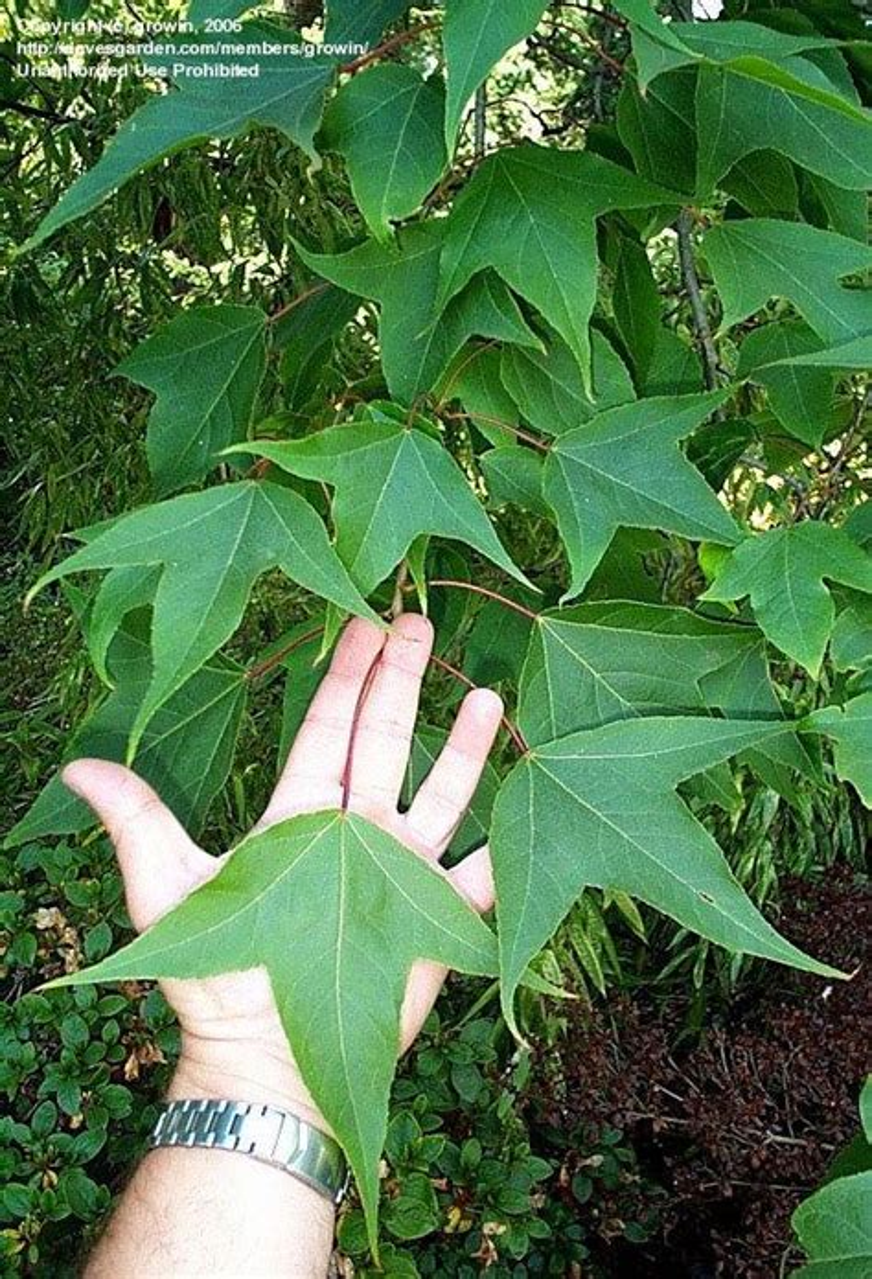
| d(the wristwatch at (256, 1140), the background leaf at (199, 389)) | 304 millimeters. |
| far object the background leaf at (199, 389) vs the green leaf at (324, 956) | The background leaf. |
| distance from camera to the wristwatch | 793 millimeters. |
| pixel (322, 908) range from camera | 723 millimeters. |
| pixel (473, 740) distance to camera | 832 millimeters. |
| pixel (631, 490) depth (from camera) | 757 millimeters. |
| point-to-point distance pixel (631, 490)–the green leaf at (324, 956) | 207 millimeters. |
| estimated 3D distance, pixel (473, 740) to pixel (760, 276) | 219 millimeters. |
